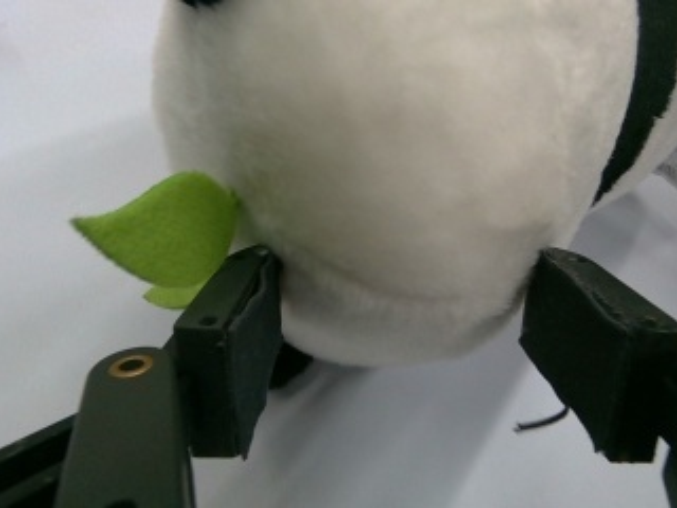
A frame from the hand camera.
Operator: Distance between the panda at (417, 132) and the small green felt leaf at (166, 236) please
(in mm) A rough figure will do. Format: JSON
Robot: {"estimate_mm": 49}
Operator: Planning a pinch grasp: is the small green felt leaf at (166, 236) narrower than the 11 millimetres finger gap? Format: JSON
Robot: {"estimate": false}
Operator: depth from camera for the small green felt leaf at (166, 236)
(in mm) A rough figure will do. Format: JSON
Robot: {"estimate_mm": 84}
